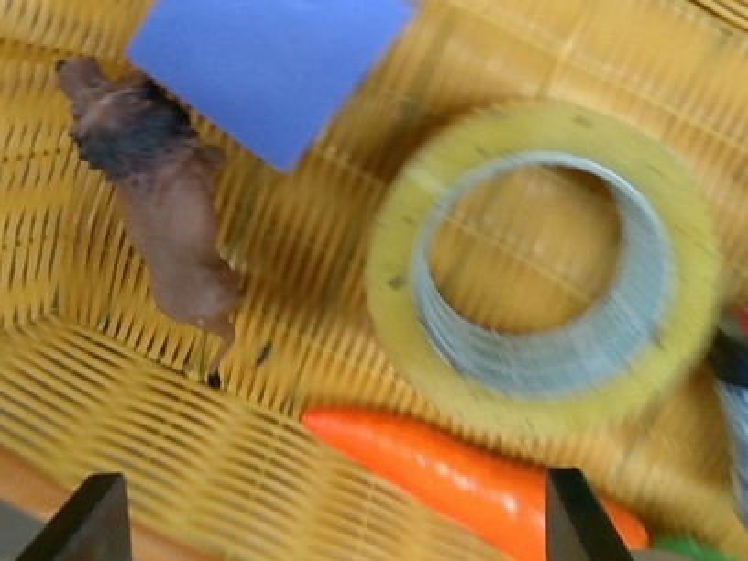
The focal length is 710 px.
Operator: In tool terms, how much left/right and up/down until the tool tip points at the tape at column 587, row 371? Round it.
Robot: right by 8 centimetres, then up by 0 centimetres
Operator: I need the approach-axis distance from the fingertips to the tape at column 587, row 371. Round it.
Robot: 8 centimetres
